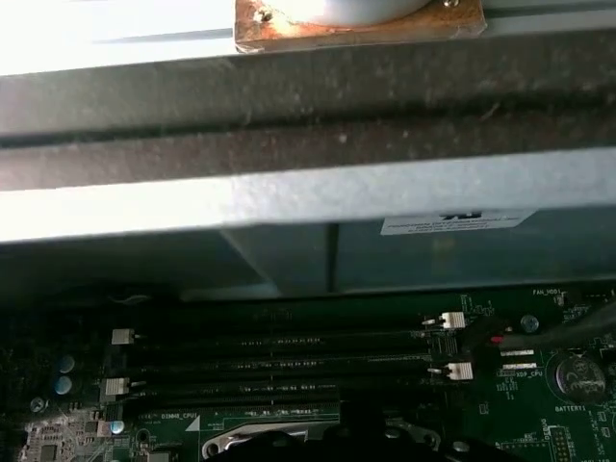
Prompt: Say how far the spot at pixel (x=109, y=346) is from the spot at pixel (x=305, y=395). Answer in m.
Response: 0.089 m

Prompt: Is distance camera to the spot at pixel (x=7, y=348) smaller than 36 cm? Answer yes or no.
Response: yes

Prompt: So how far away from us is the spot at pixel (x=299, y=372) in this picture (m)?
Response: The camera is 0.171 m from the spot at pixel (x=299, y=372).

